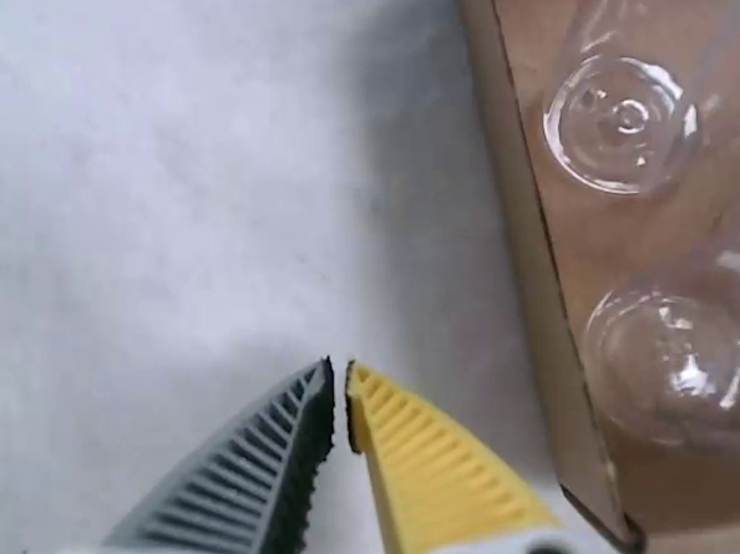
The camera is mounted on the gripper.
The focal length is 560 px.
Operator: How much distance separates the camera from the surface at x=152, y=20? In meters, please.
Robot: About 0.173 meters.
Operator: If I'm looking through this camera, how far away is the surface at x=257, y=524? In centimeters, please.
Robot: About 8.3 centimeters.
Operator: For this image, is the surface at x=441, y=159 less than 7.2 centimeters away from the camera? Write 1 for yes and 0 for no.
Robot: 0
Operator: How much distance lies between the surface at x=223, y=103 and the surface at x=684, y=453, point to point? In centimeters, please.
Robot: About 15.5 centimeters.
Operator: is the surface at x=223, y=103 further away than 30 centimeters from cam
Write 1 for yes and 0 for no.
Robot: 0
